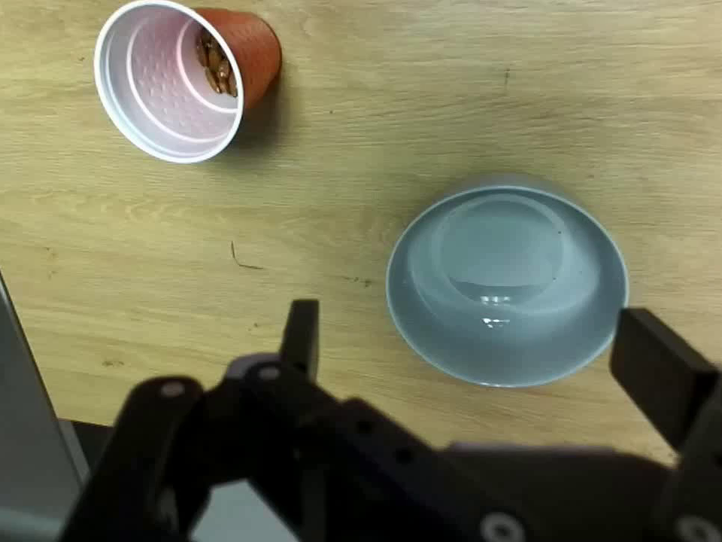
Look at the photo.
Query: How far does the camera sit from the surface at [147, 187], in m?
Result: approx. 0.506 m
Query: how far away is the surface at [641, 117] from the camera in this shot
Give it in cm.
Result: approx. 39.6 cm
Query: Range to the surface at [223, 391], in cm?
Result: approx. 11.8 cm
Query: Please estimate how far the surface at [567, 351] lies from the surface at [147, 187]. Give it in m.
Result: approx. 0.395 m
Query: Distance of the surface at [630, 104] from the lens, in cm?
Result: approx. 39.3 cm
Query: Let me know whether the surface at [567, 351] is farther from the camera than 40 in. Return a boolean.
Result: false
